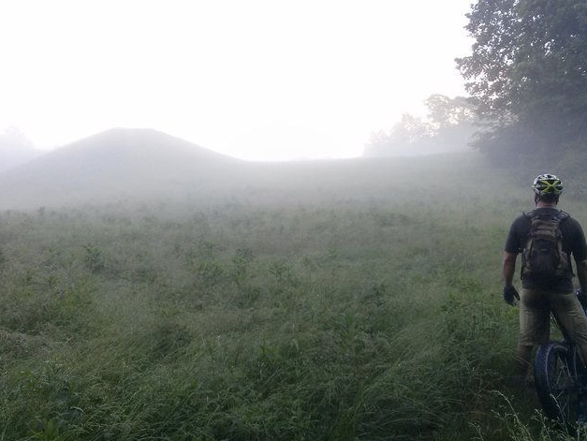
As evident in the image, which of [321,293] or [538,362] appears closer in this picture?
[538,362]

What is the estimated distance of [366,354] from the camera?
484 centimetres

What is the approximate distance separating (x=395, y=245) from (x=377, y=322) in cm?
515

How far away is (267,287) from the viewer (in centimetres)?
717

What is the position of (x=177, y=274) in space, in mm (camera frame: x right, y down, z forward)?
(-2111, 983, 7948)

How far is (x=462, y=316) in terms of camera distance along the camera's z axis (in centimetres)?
566

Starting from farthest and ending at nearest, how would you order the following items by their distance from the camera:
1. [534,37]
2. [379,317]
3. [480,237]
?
[534,37] > [480,237] > [379,317]

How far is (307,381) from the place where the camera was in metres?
4.24

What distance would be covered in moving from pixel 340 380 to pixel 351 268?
4.48m

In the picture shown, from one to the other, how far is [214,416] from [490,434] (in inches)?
95.6

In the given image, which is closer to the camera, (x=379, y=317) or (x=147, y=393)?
(x=147, y=393)

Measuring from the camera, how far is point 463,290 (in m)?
7.13

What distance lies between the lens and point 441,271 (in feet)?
28.0

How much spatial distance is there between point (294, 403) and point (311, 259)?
18.3 ft

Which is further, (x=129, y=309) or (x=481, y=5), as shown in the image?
(x=481, y=5)

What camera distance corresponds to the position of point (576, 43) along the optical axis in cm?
2303

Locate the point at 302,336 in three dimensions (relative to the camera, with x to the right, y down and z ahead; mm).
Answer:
(102, 1314, 5033)

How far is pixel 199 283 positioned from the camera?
7376mm

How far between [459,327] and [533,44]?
25.1m

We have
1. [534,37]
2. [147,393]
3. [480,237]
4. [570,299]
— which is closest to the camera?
[147,393]

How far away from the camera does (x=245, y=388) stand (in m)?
3.95

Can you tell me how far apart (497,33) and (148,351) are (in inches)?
1220

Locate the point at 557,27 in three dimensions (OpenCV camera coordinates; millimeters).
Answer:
(13979, -10234, 23428)
